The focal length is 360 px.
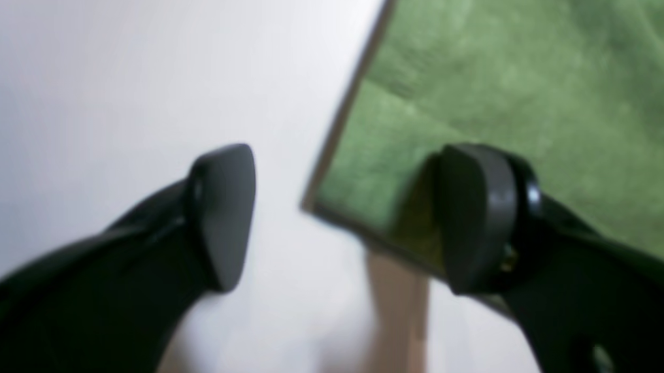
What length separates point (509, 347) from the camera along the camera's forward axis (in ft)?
0.438

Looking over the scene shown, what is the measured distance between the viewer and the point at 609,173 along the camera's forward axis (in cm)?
13.0

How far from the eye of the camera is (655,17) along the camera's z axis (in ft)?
0.415

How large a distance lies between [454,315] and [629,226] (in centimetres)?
7.7

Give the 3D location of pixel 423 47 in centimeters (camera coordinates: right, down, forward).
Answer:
(3.1, -4.7, 11.8)

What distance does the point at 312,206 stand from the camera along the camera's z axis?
0.123 meters

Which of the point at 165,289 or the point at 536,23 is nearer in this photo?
the point at 165,289

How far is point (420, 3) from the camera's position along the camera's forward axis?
0.117m

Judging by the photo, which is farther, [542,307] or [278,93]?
[278,93]

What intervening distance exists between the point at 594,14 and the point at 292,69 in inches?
4.38

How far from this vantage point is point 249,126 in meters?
0.118

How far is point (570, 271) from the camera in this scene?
6.6 centimetres

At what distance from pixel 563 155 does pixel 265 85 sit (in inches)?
4.40

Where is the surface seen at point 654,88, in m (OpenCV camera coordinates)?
(0.123, -0.037, 0.128)

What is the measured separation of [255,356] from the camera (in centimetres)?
12.5

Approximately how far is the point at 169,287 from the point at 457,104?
10.5 cm

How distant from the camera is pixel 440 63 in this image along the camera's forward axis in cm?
12.0

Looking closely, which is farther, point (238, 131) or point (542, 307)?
point (238, 131)

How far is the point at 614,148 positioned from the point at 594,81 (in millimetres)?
27

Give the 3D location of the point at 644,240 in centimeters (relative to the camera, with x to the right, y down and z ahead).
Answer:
(12.4, 2.1, 13.2)

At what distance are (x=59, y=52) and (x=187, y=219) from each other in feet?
0.254
